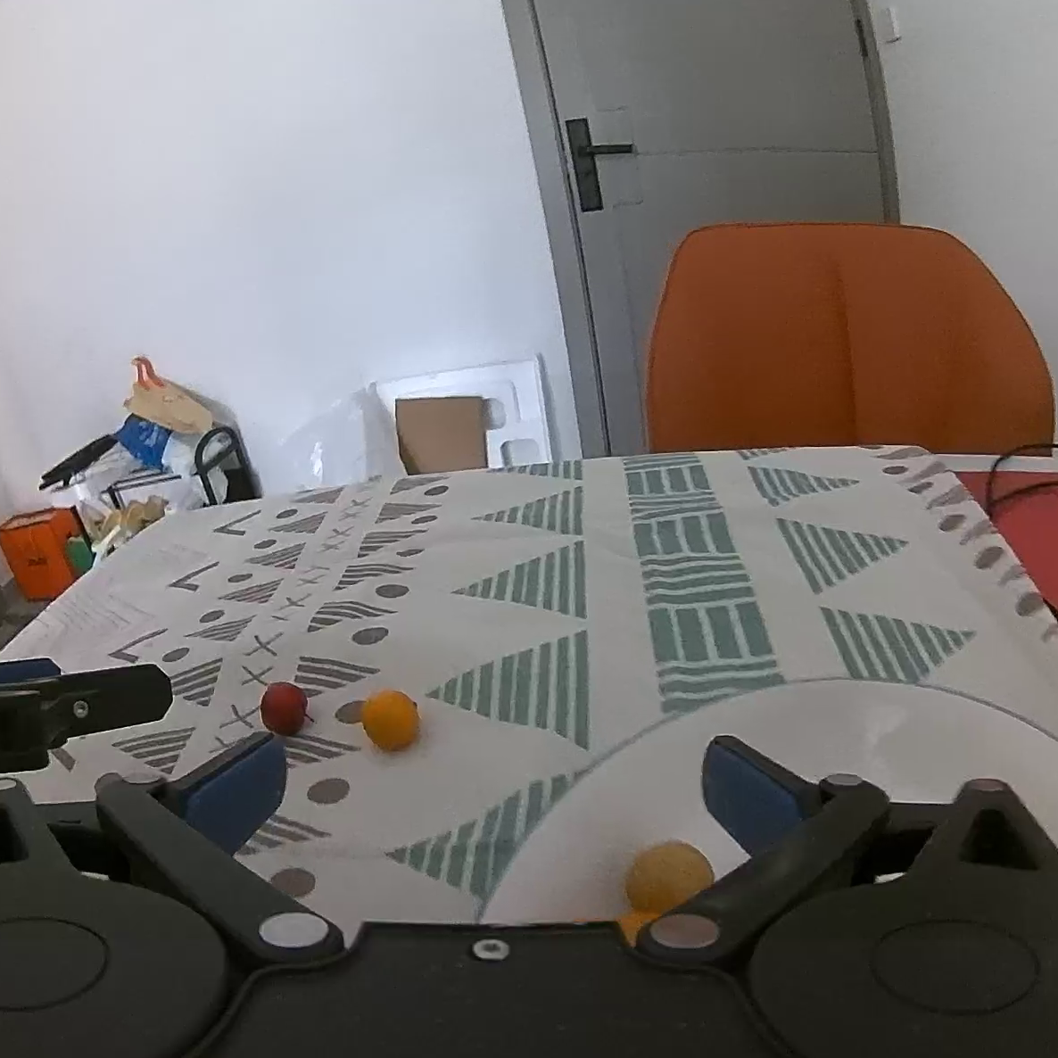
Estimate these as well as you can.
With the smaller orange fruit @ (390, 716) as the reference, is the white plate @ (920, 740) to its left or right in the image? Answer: right
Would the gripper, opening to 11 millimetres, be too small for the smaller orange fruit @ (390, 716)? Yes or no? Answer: yes
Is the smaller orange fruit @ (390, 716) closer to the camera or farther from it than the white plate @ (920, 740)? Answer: farther
